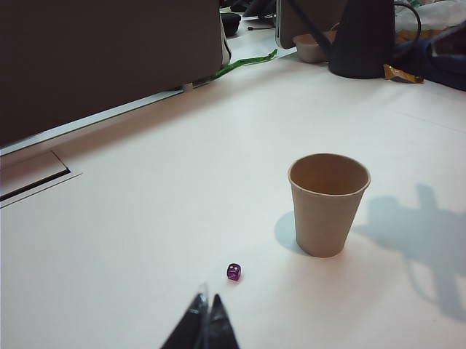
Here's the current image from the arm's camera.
If a photographer sorted just the purple dice seen at x=233, y=273 and the dark vessel into near and far layers, would the purple dice seen at x=233, y=273 go in the foreground or the background?
(A) the background (B) the foreground

(B) the foreground

Pulling a blind down over this picture from the top, which disappears first: the purple dice seen at x=233, y=273 or the paper cup?
(A) the purple dice (B) the paper cup

(B) the paper cup

Would the purple dice seen at x=233, y=273 have to move leftward in the image to sit directly above or below the dark vessel?
(A) no (B) yes

(A) no

If the dark vessel were exchanged with the purple dice seen at x=233, y=273, would the dark vessel have to travel rightward in the camera's view?
(A) no (B) yes

(A) no

If the screen darkens row by row starting at the bottom, which of the purple dice seen at x=233, y=273 or the paper cup goes dark first?
(A) the paper cup (B) the purple dice

(B) the purple dice

